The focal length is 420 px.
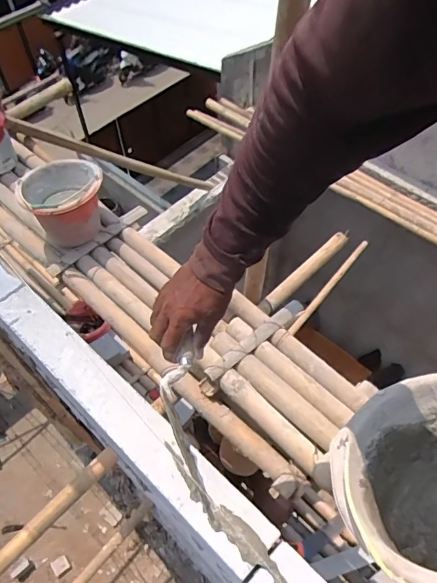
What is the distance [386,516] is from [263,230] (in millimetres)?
466

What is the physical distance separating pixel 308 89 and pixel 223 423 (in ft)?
2.913

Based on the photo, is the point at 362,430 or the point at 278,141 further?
the point at 362,430

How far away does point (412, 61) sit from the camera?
0.973ft

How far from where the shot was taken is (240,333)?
1.144m

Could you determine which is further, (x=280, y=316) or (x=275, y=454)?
(x=280, y=316)

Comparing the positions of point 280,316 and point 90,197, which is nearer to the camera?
point 280,316

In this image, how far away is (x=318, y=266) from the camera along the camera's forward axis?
1.516 m

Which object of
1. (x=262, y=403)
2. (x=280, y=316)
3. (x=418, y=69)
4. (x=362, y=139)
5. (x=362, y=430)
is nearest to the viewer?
(x=418, y=69)

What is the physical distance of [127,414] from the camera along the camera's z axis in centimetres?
59.5

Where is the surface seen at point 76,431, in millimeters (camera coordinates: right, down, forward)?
(-577, 570, 1631)

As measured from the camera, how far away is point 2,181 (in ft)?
5.571

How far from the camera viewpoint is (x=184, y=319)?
1.695 ft

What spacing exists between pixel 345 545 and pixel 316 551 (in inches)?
5.35

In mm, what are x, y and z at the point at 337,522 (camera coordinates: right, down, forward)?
(559, 1089, 1903)

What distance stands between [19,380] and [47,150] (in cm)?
124.9

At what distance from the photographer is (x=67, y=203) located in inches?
49.75

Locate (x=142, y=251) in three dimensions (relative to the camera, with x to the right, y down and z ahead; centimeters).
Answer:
(-26.1, -13.3, 144.9)

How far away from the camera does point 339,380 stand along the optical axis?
1.107m

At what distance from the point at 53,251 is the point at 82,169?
304 mm

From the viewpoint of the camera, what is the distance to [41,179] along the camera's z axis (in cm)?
141.0

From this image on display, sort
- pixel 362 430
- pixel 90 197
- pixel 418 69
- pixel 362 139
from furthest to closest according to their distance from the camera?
pixel 90 197, pixel 362 430, pixel 362 139, pixel 418 69

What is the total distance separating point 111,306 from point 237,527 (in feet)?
2.968
